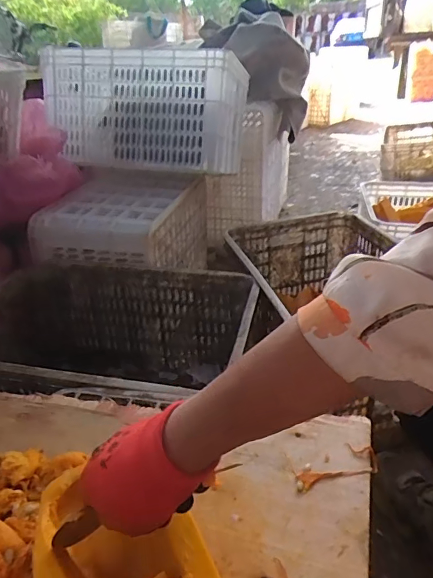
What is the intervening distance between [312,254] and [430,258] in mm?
919

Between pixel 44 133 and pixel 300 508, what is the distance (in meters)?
0.966

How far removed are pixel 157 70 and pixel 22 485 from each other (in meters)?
0.954

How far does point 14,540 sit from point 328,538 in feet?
0.927

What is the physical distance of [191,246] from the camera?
122.5 cm

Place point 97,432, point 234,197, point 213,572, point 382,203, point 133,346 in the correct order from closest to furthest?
point 213,572, point 97,432, point 133,346, point 382,203, point 234,197

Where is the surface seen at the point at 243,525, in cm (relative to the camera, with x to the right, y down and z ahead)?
(2.6, 22.5, 42.7)

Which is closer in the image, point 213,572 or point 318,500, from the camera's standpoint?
point 213,572

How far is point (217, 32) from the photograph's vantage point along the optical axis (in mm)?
1613

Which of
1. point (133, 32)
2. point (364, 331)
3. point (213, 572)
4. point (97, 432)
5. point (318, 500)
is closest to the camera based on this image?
point (364, 331)

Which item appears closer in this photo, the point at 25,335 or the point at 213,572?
the point at 213,572

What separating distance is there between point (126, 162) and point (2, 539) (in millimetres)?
919

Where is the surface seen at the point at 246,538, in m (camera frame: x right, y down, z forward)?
(0.028, 0.232, 0.416)

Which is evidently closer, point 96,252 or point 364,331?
point 364,331

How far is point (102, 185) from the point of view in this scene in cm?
111.4

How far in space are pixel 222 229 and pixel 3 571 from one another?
4.161 ft

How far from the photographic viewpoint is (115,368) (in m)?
1.012

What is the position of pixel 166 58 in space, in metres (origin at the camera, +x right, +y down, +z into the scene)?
(-0.118, -0.547, 1.062)

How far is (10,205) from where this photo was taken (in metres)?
0.949

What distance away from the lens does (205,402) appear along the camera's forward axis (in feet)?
0.970

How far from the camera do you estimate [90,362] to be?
100.1cm

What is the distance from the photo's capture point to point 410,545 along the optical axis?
0.675 metres

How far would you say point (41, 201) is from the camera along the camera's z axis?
1000mm
